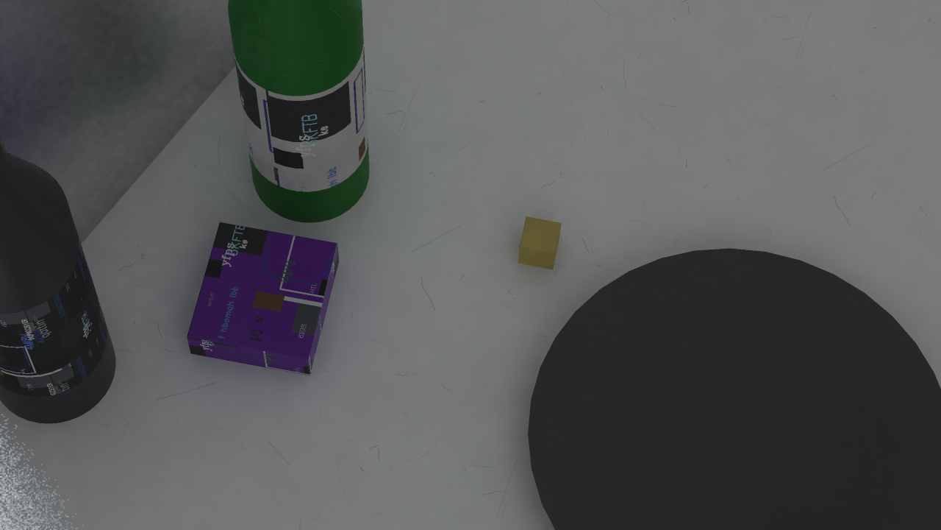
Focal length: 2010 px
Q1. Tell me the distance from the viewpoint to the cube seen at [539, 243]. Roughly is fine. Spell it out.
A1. one hundred twenty-six centimetres

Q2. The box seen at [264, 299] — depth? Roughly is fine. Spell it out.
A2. one hundred twenty-three centimetres

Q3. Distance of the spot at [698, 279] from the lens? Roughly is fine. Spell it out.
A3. one hundred twenty-five centimetres

